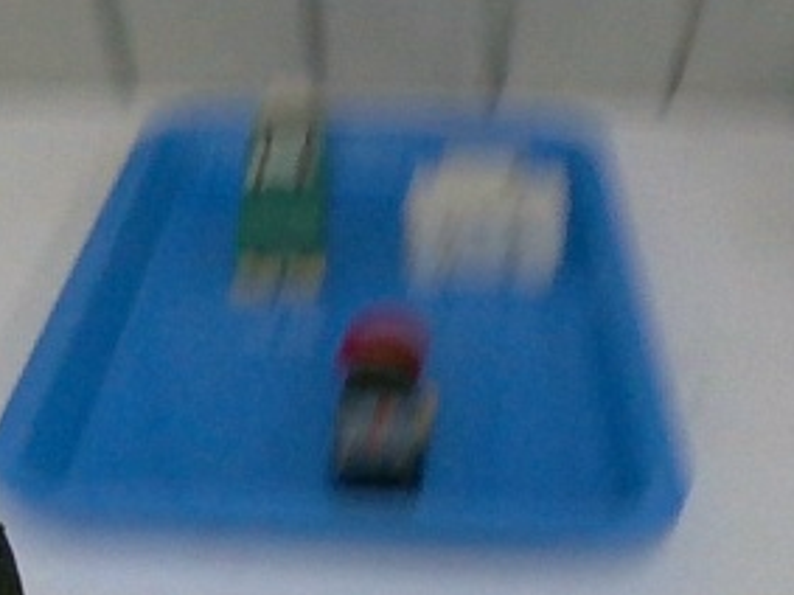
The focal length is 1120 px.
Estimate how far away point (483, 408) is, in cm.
49.7
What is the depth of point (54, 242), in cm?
60.8
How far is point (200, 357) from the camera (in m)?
0.526
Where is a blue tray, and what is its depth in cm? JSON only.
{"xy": [172, 402], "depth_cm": 50.0}
